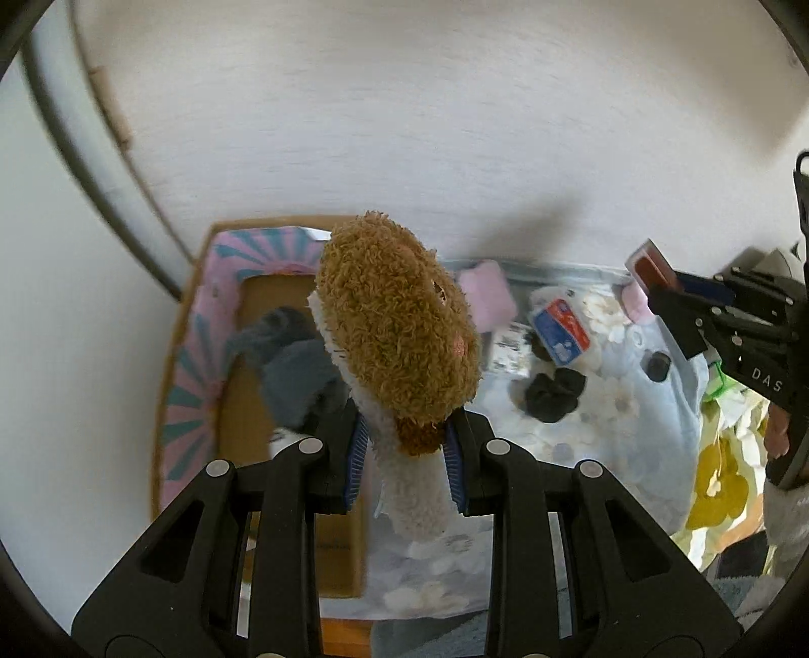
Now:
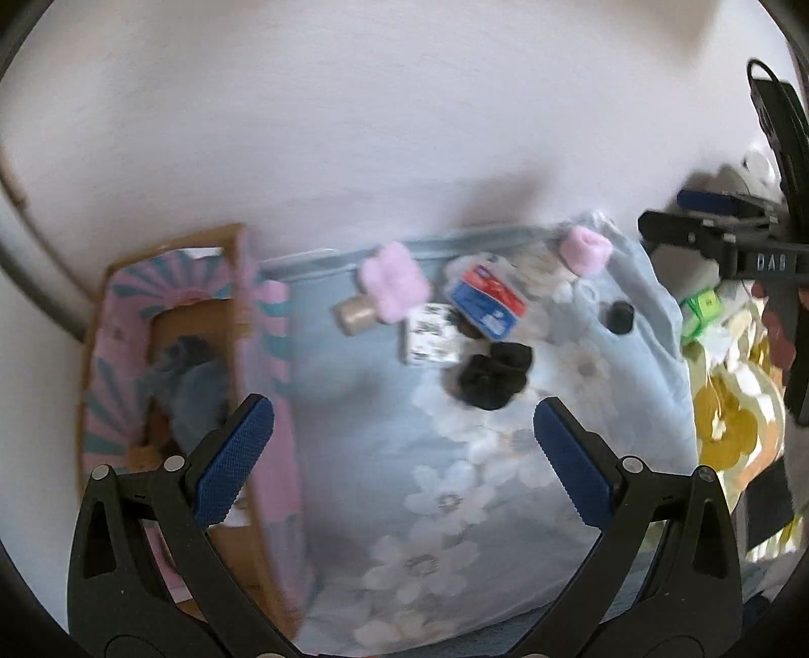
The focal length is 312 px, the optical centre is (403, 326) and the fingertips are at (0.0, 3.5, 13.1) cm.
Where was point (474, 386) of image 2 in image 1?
[537, 400]
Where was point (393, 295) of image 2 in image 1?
[485, 309]
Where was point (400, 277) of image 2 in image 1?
[494, 293]
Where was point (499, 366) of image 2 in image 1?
[559, 388]
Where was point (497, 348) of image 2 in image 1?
[560, 373]
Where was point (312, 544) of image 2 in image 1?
[374, 512]
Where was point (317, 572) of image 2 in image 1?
[372, 538]
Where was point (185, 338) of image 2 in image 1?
[286, 310]
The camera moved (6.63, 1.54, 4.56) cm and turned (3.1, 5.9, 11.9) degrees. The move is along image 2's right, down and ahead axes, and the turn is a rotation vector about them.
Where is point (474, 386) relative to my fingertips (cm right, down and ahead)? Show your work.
Match in image 1: (537, 400)
Lens distortion: too large to triangulate
Depth by eye ≈ 29.1 cm
Right of the camera ≈ 6.9 cm
Down from the camera ≈ 5.8 cm
Offset = (right, down, depth) − fingertips = (6.9, 5.8, 29.1) − (0.0, 3.5, 13.1) = (6.9, 2.3, 16.0) cm
Between the fingers? no
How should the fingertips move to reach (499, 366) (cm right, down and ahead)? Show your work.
Match in image 1: (559, 388)
Lens distortion: too large to triangulate
Depth by eye ≈ 28.6 cm
Right of the camera ≈ 9.2 cm
Down from the camera ≈ 3.8 cm
Offset = (right, down, depth) − fingertips = (9.2, 3.8, 28.6) − (0.0, 3.5, 13.1) = (9.2, 0.3, 15.5) cm
Between the fingers? no
